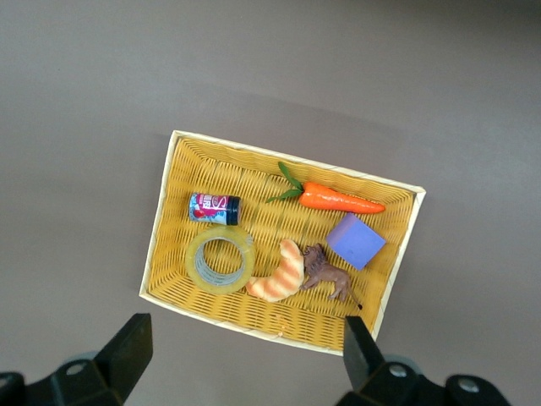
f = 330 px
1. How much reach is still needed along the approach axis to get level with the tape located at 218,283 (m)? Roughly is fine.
Roughly 0.37 m
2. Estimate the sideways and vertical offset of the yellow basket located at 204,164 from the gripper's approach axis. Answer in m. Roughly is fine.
0.10 m left, then 0.08 m up
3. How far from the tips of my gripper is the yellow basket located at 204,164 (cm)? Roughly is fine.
Roughly 42 cm
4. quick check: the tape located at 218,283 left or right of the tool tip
Left
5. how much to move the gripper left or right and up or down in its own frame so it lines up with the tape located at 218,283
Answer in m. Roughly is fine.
0.08 m left, then 0.11 m down
